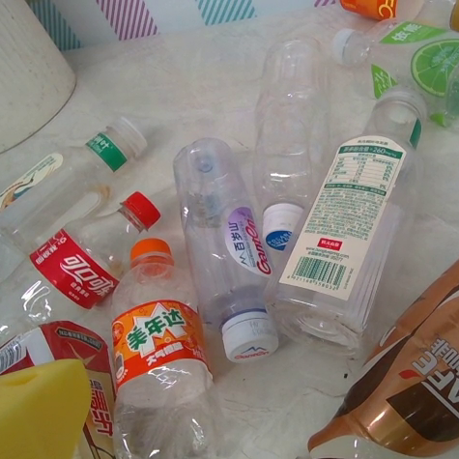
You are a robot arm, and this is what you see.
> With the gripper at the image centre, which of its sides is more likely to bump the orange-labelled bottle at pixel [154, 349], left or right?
Left.
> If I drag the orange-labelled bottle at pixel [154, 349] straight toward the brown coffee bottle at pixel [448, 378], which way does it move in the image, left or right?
Right.
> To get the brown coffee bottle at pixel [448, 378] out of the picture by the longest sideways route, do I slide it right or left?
Left.
